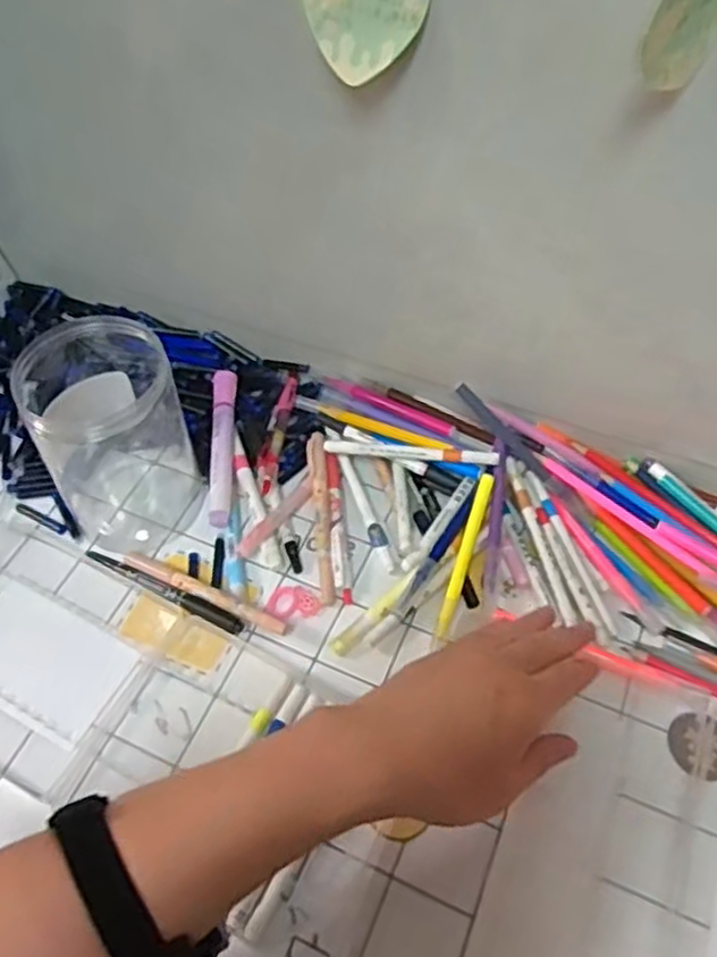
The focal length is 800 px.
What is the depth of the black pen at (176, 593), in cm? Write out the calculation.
Edges: (87, 551), (244, 631)
Physical size across the line of sight ≈ 12.4 cm
Apparent size = sqrt((244 - 87)^2 + (631 - 551)^2) = 176 px
Depth = focal length * physical size / apparent size = 800 * 12.4 / 176 = 56.4 cm
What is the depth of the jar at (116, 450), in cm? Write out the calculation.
Edges: (75, 319), (153, 554)
Physical size across the line of sight ≈ 17.5 cm
Apparent size = sqrt((153 - 75)^2 + (554 - 319)^2) = 248 px
Depth = focal length * physical size / apparent size = 800 * 17.5 / 248 = 56.5 cm
